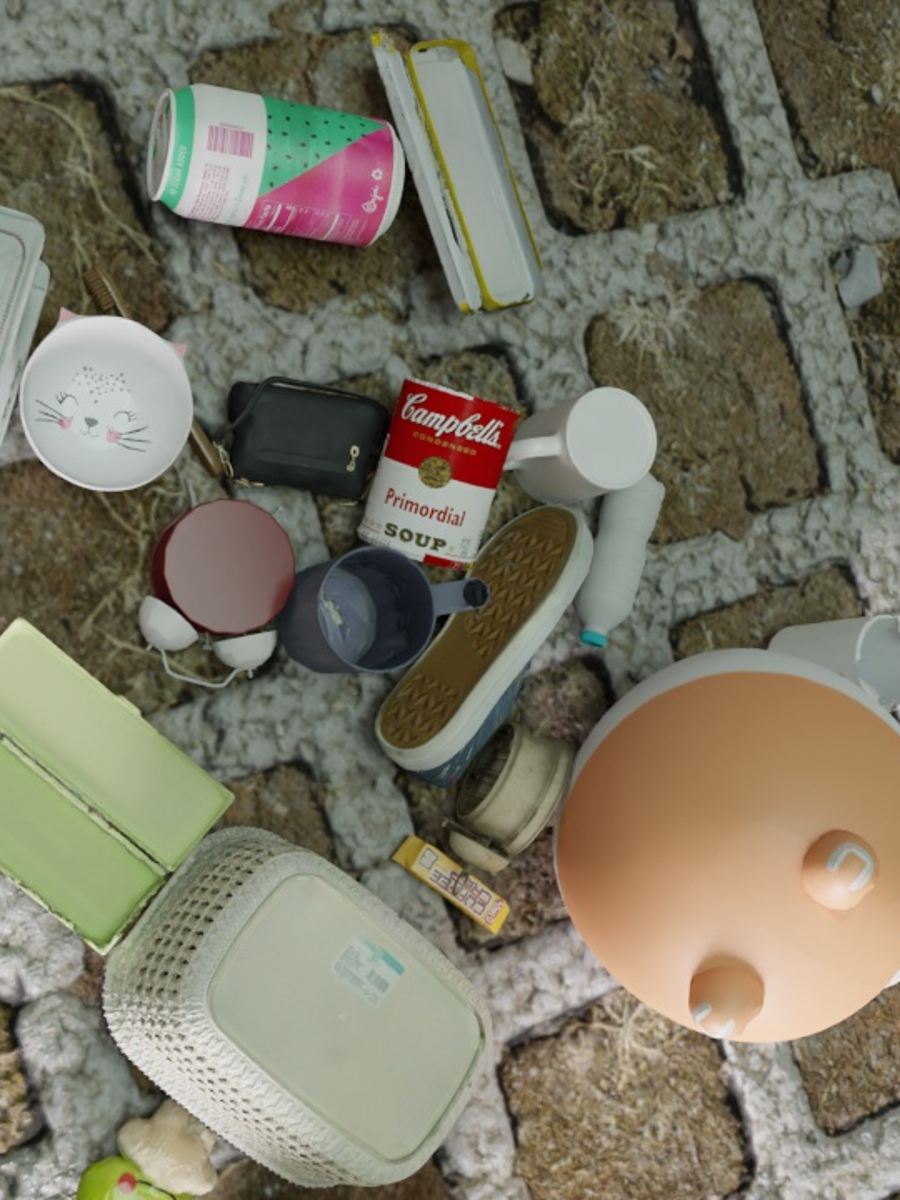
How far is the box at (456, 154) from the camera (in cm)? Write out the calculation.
Opposite edges: (422, 41), (507, 308)
Real size ≈ 20.6 cm
Size in pixels = √((507 − 422)² + (308 − 41)²) = 280 px
Focal length ≈ 1530 px
Depth = focal length × real size ÷ size in pixels = 1530 × 20.6 ÷ 280 = 112.6 cm
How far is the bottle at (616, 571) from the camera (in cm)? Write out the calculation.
Opposite edges: (644, 476), (596, 647)
Real size ≈ 13.4 cm
Size in pixels = √((644 − 596)² + (647 − 476)²) = 178 px
Depth = focal length × real size ÷ size in pixels = 1530 × 13.4 ÷ 178 = 115.2 cm
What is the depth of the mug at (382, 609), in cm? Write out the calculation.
Opposite edges: (285, 605), (484, 605)
Real size ≈ 13.7 cm
Size in pixels = 484 − 285 = 199 px
Depth = focal length × real size ÷ size in pixels = 1530 × 13.7 ÷ 199 = 105.3 cm
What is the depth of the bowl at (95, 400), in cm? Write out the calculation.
Opposite edges: (108, 315), (108, 493)
Real size ≈ 11.9 cm
Size in pixels = 493 − 315 = 178 px
Depth = focal length × real size ÷ size in pixels = 1530 × 11.9 ÷ 178 = 102.3 cm
